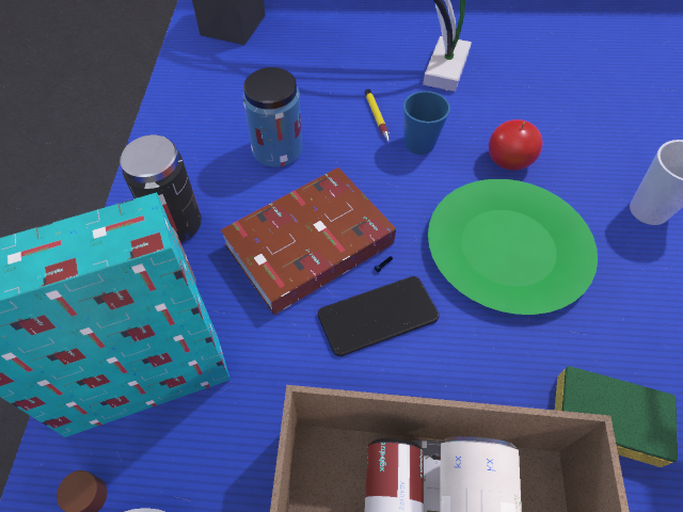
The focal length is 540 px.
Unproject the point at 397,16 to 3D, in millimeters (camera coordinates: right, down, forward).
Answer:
(105, -457, 1043)

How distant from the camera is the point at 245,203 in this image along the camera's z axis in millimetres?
794

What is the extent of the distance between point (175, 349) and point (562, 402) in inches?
16.66

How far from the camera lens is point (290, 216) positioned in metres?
0.738

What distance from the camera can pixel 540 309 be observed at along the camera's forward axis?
2.265ft

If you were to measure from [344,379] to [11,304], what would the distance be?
1.253 ft

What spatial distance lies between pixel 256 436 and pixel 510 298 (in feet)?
1.175

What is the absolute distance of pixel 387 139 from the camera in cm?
85.8

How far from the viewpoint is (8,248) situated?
15.73 inches

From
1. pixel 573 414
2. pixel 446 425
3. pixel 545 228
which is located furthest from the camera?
pixel 545 228

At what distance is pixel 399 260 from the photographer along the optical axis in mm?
745

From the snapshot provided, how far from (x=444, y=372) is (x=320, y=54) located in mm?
620

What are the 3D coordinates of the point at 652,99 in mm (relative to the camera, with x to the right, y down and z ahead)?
(504, -254, 922)

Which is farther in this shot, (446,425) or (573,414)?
(446,425)

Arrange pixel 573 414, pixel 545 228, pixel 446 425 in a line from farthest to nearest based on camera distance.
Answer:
pixel 545 228, pixel 446 425, pixel 573 414

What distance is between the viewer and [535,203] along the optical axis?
2.585ft

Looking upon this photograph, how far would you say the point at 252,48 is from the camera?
3.247 ft

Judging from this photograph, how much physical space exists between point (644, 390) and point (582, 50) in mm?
636

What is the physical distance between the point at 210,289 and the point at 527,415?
41.3cm

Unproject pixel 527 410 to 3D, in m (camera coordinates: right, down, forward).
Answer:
(0.172, 0.143, 0.516)

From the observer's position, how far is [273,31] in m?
1.018

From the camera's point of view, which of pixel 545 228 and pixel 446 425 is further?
pixel 545 228
